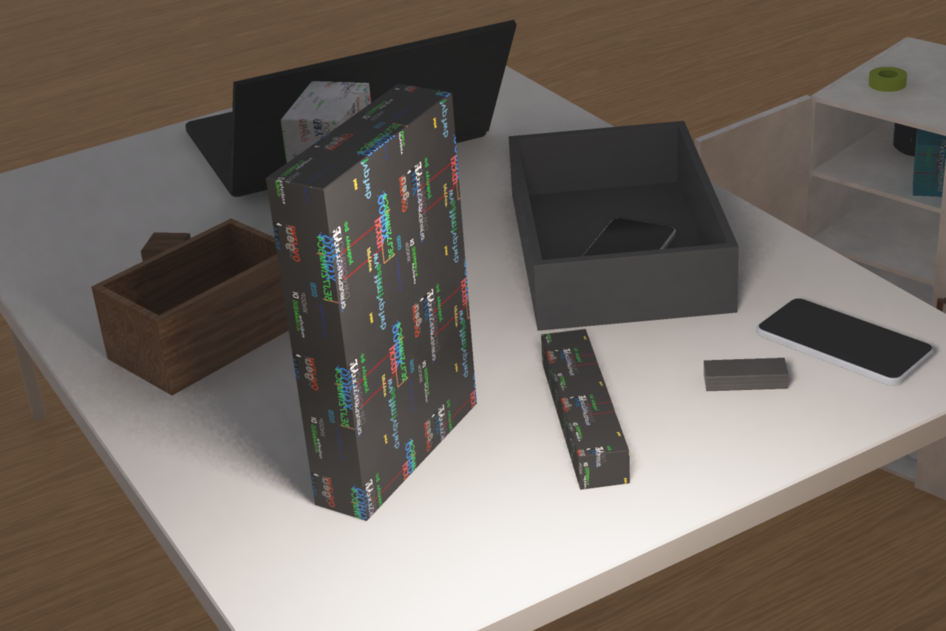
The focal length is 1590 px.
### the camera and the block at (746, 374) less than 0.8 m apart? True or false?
False.

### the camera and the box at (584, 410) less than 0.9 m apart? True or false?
False.

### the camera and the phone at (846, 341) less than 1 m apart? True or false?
False.

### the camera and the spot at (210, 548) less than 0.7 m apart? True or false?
False.

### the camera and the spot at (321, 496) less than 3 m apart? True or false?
True.

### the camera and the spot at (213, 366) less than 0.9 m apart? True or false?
False.

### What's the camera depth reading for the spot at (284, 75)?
1.71 m.

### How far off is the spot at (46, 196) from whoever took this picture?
1.91 m.

